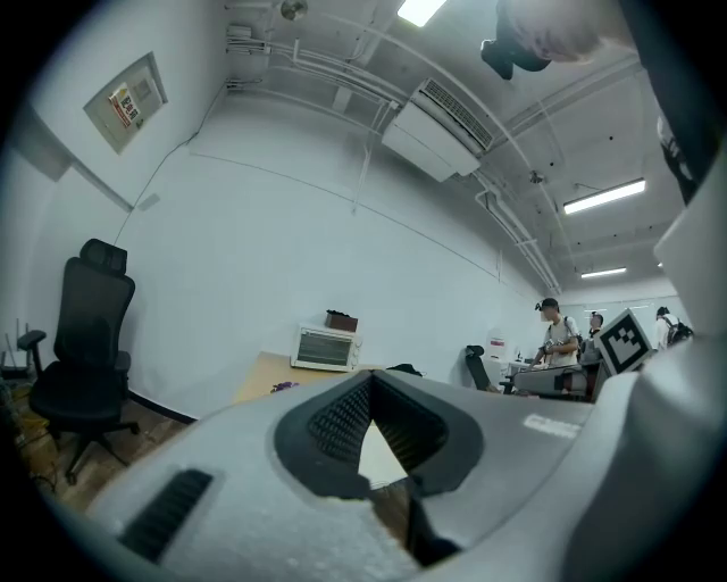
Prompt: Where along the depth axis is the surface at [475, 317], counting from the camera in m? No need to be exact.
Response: 2.1 metres

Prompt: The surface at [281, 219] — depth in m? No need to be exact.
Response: 1.2 metres

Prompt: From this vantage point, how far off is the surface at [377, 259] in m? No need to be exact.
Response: 1.5 metres

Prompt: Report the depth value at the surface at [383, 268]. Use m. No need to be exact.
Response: 1.5 metres

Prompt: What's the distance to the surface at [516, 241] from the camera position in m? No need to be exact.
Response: 2.3 metres

